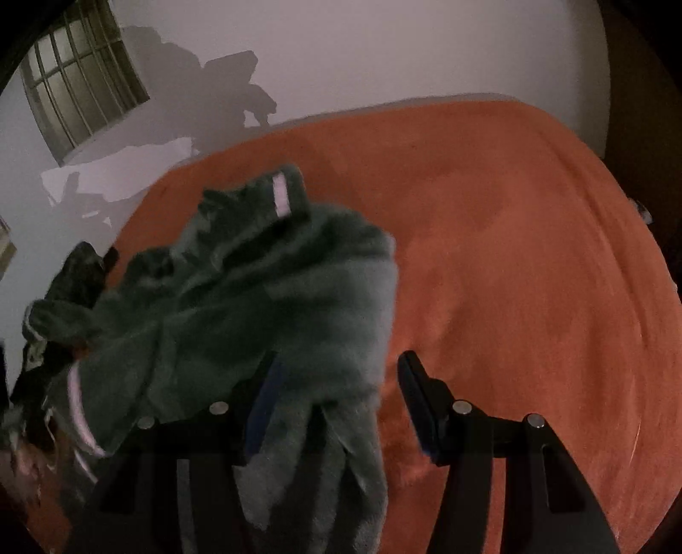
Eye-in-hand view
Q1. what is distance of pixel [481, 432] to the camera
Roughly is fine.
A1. Roughly 6 cm.

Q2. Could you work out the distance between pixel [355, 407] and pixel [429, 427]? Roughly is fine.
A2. Approximately 8 cm.

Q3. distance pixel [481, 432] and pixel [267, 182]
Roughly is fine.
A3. Looks like 30 cm.

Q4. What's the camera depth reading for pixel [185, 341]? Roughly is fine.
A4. About 22 cm.

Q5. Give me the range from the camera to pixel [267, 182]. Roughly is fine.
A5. Close to 28 cm.

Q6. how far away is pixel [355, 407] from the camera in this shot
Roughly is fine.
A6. I'd estimate 15 cm.

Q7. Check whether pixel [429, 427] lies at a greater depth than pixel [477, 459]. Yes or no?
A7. Yes.

